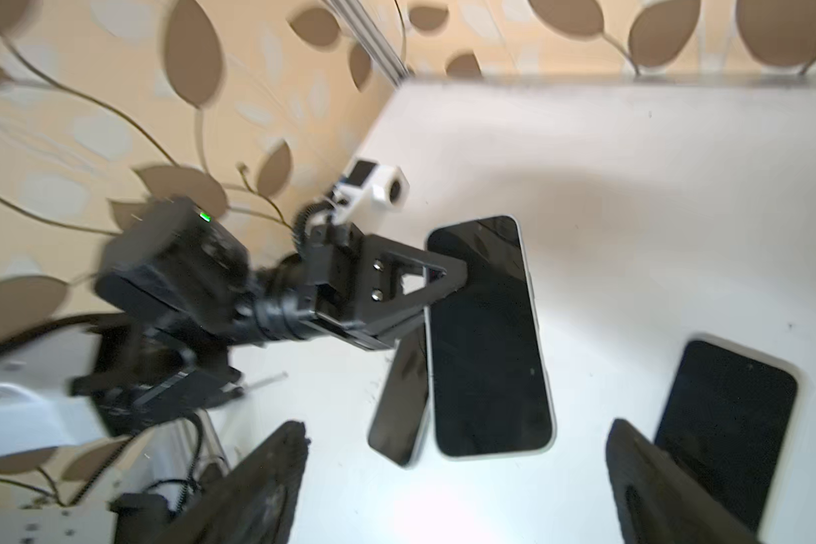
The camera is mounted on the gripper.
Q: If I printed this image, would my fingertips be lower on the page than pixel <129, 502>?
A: No.
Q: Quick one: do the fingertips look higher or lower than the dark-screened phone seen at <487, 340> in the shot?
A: Lower.
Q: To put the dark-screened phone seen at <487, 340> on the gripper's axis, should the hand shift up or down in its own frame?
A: Down.
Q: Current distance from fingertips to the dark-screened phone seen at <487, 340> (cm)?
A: 12.7 cm.
